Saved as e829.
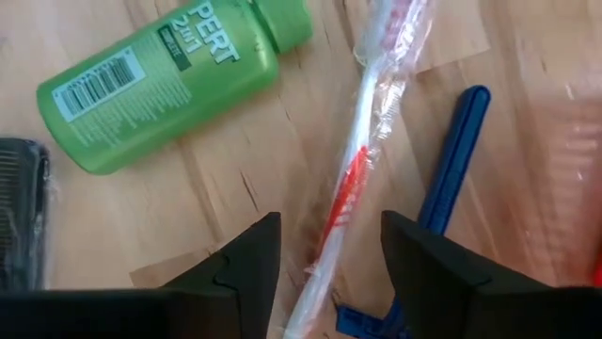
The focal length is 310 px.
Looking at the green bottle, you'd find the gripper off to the right in this shot.
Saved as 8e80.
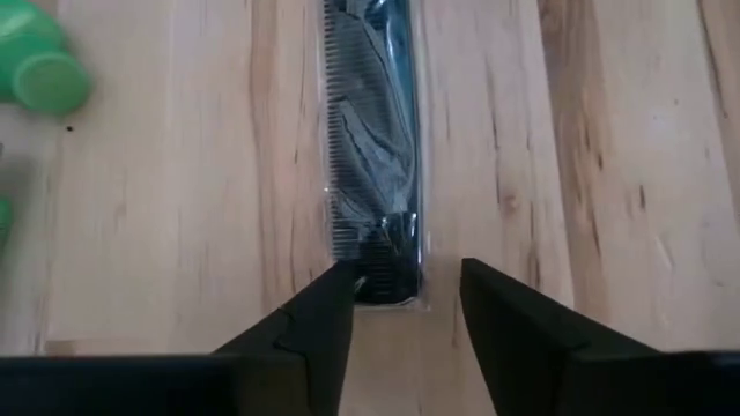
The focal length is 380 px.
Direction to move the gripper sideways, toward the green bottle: left.
